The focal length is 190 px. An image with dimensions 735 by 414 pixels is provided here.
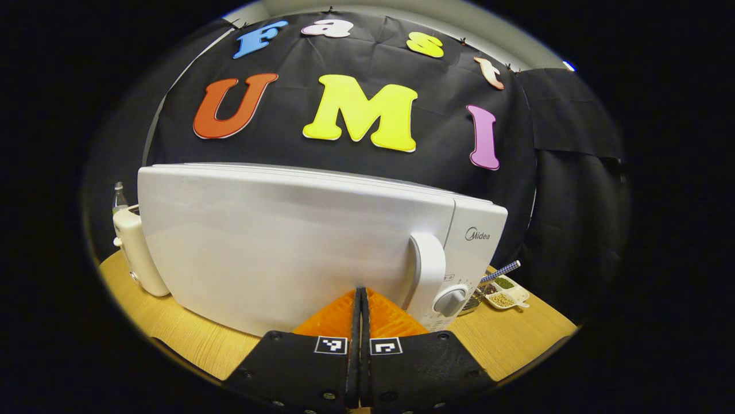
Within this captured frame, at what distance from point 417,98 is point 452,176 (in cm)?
34.1

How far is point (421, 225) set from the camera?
123mm

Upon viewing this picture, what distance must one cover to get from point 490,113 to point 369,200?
2.707 feet

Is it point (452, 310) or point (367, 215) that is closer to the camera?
point (367, 215)

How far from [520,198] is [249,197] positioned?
99.0cm

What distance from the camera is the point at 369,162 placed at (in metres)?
0.521

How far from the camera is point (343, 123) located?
1.605 ft

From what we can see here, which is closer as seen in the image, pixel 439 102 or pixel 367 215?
pixel 367 215

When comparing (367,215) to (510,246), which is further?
(510,246)

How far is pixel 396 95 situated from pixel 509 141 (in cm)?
57.5

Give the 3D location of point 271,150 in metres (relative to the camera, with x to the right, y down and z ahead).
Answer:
(-0.272, -0.195, 0.457)

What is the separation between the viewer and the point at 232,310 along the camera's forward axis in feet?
0.414

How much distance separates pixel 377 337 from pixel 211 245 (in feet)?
0.471

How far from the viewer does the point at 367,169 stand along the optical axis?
1.715 ft

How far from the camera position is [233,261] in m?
0.114

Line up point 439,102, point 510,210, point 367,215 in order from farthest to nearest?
point 510,210 → point 439,102 → point 367,215

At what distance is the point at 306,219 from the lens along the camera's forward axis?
4.44 inches

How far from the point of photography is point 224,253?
0.112m

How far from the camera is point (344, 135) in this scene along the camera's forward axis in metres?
0.495

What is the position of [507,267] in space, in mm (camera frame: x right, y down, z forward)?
(246, 113, 231)

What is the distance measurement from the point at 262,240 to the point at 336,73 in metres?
0.646

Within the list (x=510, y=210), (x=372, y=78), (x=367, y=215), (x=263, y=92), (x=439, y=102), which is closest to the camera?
(x=367, y=215)

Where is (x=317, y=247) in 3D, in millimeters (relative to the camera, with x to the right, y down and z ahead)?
(-32, 29, 118)
